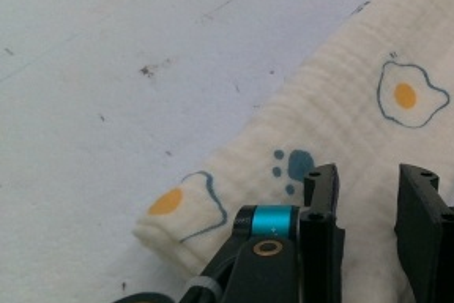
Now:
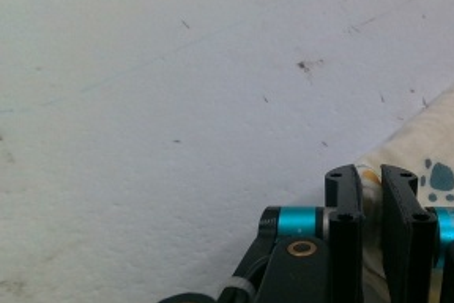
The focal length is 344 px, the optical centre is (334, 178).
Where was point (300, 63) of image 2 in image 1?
[143, 69]
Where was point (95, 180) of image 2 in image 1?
out of view
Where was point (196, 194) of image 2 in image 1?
[19, 241]
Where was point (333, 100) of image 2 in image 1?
[180, 102]
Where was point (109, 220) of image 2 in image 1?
out of view
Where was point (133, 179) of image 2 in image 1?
out of view
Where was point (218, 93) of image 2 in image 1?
[47, 122]
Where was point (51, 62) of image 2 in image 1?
out of view
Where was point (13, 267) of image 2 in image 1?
out of view
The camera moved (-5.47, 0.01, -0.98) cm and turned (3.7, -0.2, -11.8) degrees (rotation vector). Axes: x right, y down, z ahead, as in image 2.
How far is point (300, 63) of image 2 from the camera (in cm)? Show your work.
In image 1: (143, 69)
Lens distortion: small
Without the rotation = (143, 69) rotated by (-3.7, 0.2, 11.8) degrees = (172, 58)
Disparity in x = 172 - 300 = -128 px
Pixels from centre = 172 - 334 = -162 px
Depth = (focal length * move right - pixels from centre * move ahead) / disparity = (344 * (-5.47) - (-162) * (-0.98)) / (-128) = (-1881.68 - 158.76) / (-128) = -2040.44 / (-128) = 15.9 cm
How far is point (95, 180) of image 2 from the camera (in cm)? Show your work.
In image 1: out of view, so can't triangulate
Depth by eye ~ 11.3 cm
